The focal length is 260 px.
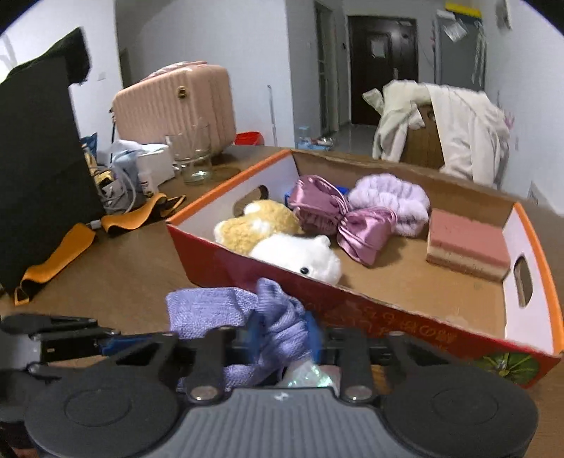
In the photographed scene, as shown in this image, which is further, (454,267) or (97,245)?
(97,245)

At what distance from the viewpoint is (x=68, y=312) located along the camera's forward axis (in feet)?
0.752

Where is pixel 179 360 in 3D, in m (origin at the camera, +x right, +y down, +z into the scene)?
(-0.035, 0.036, 0.079)

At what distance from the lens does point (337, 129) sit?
12.285ft

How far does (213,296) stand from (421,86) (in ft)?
3.463

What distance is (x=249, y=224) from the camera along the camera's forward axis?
0.227 m

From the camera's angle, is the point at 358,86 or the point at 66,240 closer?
the point at 66,240

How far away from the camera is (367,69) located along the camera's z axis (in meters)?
3.408

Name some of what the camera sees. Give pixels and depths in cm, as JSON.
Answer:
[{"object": "yellow plush", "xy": [257, 221], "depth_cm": 23.1}, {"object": "pink sponge", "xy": [465, 242], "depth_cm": 22.5}, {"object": "white plush", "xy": [296, 257], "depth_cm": 20.2}, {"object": "satin bow", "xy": [338, 218], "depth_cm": 27.5}, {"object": "lilac headband", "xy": [391, 200], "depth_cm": 28.3}]

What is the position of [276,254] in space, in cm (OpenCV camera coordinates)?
(-0.5, 0.0, 20.3)

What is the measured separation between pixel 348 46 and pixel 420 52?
3.962 ft

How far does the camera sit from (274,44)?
2005mm

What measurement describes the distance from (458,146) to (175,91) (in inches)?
36.24

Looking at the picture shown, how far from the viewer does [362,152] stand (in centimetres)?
284.9

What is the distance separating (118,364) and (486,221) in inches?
14.28

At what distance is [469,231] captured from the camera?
0.238 metres

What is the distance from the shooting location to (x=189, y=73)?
0.412 metres

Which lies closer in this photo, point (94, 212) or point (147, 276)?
point (147, 276)
